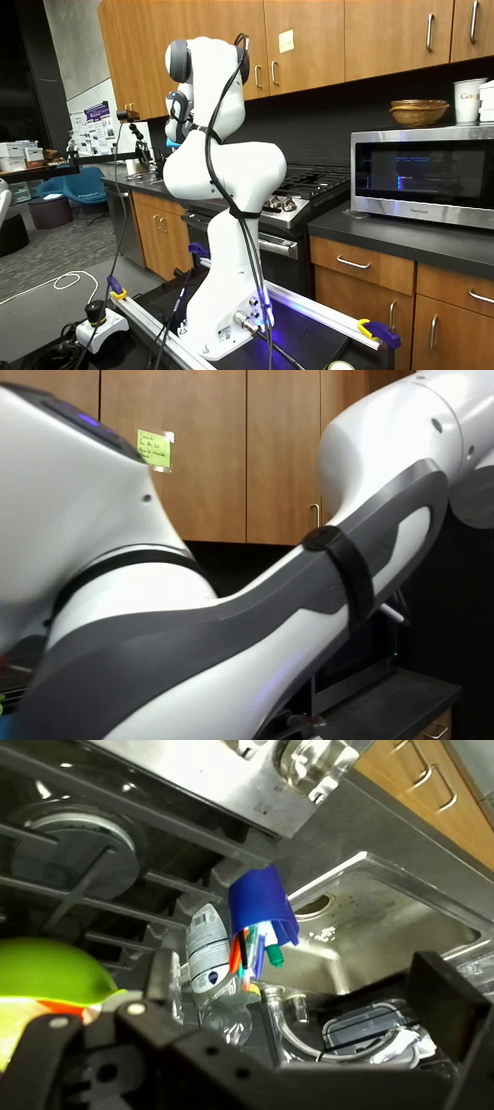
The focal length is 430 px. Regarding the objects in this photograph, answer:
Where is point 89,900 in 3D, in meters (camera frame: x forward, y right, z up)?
(0.371, -0.139, 0.021)

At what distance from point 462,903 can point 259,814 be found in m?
0.550

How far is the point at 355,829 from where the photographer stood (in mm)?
522

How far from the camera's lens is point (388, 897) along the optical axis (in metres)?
0.970

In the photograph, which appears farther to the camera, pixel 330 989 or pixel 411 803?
pixel 330 989

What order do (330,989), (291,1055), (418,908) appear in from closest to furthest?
(291,1055)
(418,908)
(330,989)

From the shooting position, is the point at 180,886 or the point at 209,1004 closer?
the point at 180,886

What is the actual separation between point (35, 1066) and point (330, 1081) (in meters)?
0.062

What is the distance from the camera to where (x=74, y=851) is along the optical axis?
34.2cm

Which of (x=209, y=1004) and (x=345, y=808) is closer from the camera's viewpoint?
(x=345, y=808)

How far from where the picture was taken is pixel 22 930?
403 mm

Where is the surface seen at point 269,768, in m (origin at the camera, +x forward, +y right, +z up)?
(0.309, 0.016, 0.111)

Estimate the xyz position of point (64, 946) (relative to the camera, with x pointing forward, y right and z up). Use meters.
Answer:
(0.396, -0.171, -0.020)

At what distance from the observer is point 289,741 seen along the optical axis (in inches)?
11.82

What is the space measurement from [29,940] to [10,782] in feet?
0.506

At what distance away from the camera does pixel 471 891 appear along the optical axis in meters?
0.731

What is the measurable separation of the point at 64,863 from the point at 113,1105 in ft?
1.806

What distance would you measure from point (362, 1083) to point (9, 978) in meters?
0.326

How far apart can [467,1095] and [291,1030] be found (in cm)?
88.0

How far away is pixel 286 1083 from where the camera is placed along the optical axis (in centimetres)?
8.3

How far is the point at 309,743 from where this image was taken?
0.999 feet

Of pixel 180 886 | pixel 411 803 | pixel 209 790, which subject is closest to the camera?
pixel 209 790

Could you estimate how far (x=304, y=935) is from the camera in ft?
3.477
